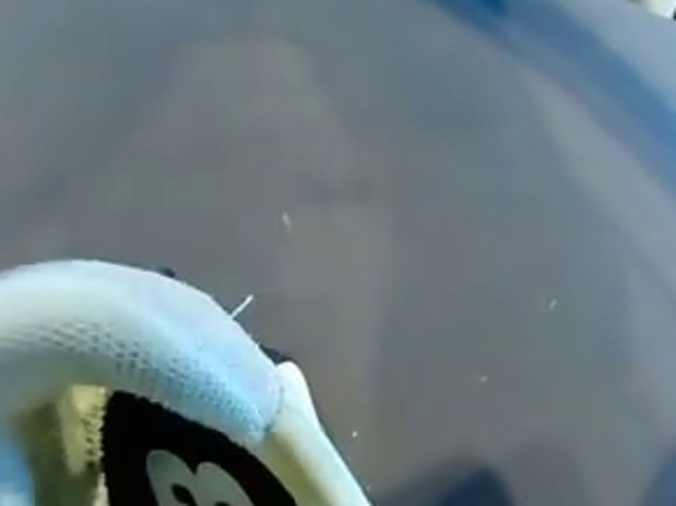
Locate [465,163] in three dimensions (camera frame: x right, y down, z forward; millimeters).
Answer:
(60, -43, 222)

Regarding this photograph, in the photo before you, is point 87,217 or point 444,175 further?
point 444,175

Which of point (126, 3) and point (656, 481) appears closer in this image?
point (656, 481)

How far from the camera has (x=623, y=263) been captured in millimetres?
223

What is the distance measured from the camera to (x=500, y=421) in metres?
0.17

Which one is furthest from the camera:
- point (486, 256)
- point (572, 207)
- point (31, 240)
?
point (572, 207)

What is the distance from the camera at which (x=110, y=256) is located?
0.559 ft

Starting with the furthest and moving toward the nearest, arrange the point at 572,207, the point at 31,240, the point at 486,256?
the point at 572,207, the point at 486,256, the point at 31,240

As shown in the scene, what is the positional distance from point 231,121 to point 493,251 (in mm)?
124

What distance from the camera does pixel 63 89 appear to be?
20.1 cm

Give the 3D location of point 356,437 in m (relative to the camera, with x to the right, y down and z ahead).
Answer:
(0.007, 0.063, 0.161)

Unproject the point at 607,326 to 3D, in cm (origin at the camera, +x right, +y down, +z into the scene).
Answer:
(12.7, 2.6, 20.4)

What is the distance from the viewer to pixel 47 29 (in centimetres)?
21.9

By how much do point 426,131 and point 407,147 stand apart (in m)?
0.02

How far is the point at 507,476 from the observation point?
16.5 cm

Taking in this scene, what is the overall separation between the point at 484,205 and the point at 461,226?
19 millimetres

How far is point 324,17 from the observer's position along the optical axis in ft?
0.82

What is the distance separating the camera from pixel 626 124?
0.28 metres

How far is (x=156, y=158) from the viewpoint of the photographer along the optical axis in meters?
0.19

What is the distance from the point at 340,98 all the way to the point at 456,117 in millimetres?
58

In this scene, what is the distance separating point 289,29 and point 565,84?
16.7cm

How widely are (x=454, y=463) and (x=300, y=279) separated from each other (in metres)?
0.09

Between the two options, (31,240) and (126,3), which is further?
(126,3)
